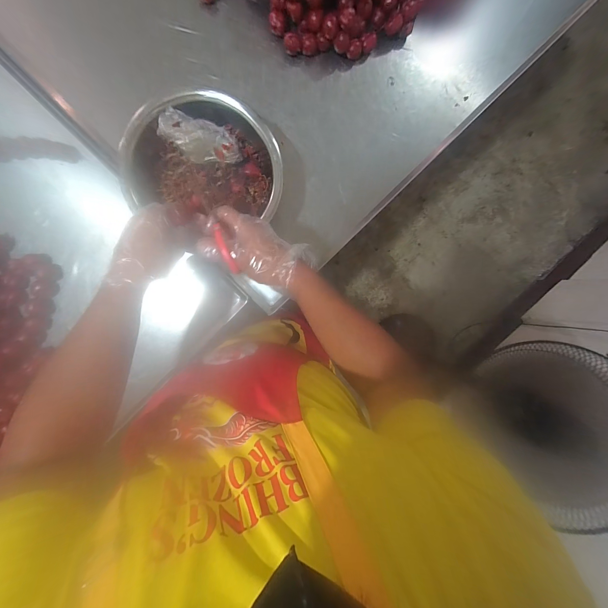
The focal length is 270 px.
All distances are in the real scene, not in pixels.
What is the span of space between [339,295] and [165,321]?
98.4 cm

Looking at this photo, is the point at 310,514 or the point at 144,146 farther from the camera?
the point at 144,146

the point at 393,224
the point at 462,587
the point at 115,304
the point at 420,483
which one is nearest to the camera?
the point at 462,587

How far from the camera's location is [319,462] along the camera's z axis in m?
0.243

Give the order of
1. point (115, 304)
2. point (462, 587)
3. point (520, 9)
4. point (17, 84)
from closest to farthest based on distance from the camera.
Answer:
point (462, 587), point (115, 304), point (17, 84), point (520, 9)

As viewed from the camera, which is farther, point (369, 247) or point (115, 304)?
point (369, 247)

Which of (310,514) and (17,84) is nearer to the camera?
(310,514)

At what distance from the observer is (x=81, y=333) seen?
1.136ft

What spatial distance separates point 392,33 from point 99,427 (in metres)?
0.925

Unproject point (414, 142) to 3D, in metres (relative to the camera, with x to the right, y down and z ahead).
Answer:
(0.264, -0.385, 0.636)

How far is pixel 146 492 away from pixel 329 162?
66.1 cm

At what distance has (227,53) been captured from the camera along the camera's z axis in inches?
22.33

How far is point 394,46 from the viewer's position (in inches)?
24.21

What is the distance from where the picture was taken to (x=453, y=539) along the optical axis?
0.200m

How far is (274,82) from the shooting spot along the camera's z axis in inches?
23.49

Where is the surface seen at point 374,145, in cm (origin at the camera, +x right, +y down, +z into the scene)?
(16.5, -37.2, 62.7)

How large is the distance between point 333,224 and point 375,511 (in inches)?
21.80

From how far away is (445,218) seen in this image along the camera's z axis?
146.6cm

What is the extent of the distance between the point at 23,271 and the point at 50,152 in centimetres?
24.8

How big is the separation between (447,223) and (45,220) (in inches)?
64.46

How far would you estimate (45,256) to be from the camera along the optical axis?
1.869 feet

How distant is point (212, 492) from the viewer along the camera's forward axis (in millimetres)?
237

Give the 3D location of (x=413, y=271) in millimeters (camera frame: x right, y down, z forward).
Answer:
(611, -182, 1489)
